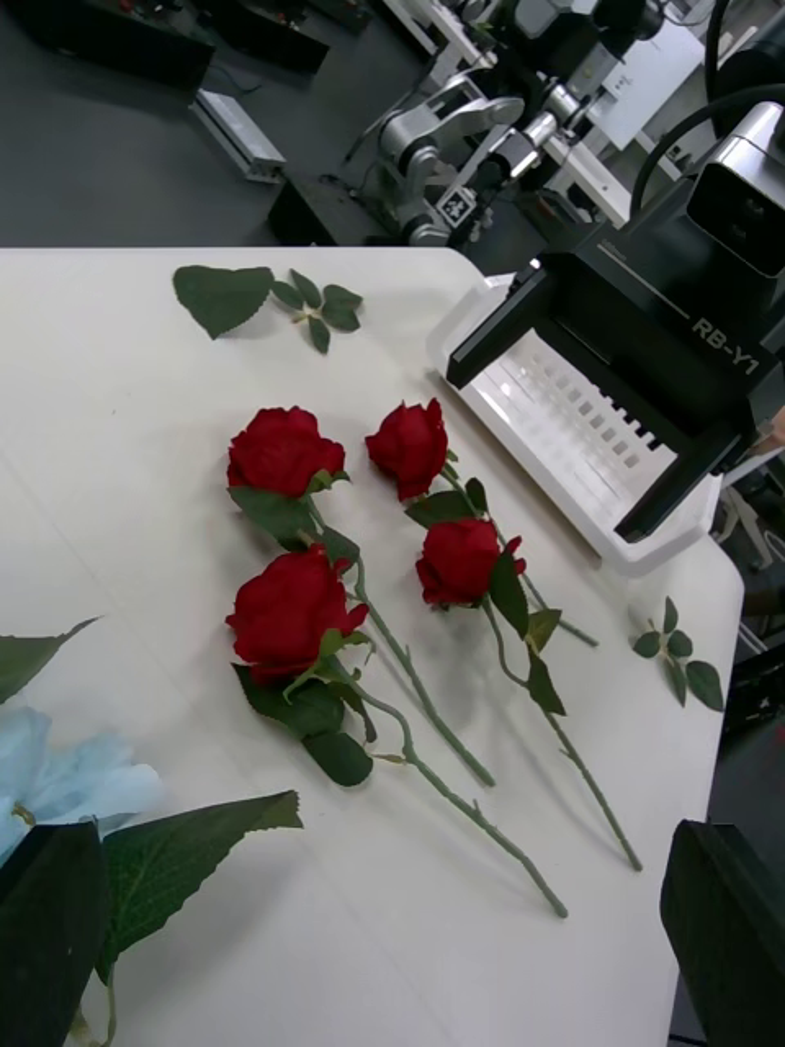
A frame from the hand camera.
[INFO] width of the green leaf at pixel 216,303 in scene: 71 mm.
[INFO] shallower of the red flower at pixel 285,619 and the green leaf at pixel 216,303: The red flower.
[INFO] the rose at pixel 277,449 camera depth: 439 mm.
